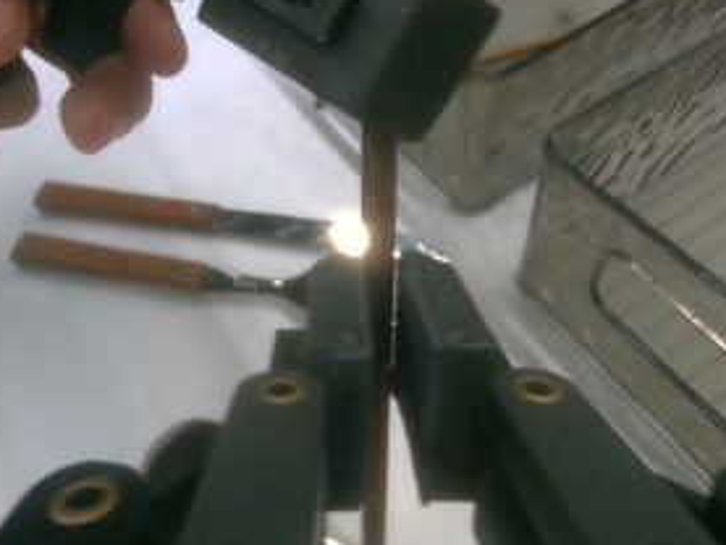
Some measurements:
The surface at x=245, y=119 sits 0.301 meters from the camera.
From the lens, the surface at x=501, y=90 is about 0.196 meters away.
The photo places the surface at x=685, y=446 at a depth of 0.192 meters.
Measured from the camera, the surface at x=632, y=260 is 0.163 meters away.
